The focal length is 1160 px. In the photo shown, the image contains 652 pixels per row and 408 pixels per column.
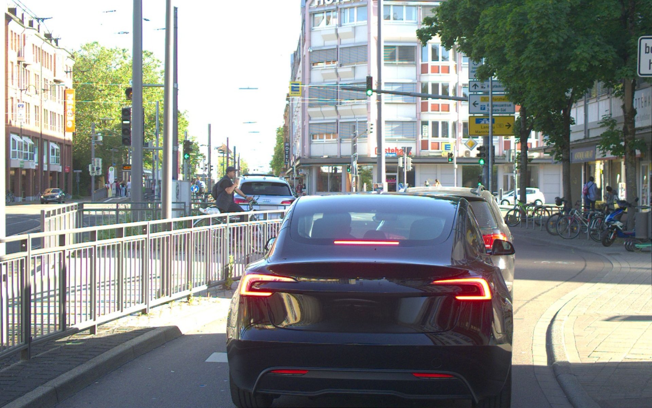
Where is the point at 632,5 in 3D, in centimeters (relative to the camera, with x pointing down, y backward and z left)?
(-458, -2773, -735)

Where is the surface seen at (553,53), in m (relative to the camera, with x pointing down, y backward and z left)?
(-3.48, -27.97, -5.51)

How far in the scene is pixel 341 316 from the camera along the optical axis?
6.88 meters

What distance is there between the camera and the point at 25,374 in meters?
8.38

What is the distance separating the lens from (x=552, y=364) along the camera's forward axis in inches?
390

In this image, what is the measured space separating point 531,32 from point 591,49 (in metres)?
1.68

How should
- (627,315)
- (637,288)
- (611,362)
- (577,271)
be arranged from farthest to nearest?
(577,271) → (637,288) → (627,315) → (611,362)

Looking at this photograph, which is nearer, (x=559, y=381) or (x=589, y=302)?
(x=559, y=381)

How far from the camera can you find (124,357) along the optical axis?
9.40 meters

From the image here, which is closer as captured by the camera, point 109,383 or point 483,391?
point 483,391

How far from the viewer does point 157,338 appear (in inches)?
408

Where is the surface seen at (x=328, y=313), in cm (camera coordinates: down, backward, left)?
(67, -687, -3)

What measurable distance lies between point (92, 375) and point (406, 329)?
2791mm

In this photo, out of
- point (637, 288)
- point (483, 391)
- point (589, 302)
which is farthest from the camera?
point (637, 288)

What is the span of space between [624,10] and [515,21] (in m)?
2.77

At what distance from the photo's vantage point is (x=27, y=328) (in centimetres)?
882

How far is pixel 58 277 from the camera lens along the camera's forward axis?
931 cm

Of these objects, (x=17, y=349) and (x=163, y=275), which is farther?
(x=163, y=275)

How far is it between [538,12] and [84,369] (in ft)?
68.8

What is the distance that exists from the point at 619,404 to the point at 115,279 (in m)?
4.77

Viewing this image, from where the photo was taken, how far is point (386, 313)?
6.83 metres

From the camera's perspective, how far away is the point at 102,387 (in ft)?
28.1

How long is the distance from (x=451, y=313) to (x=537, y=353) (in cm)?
380
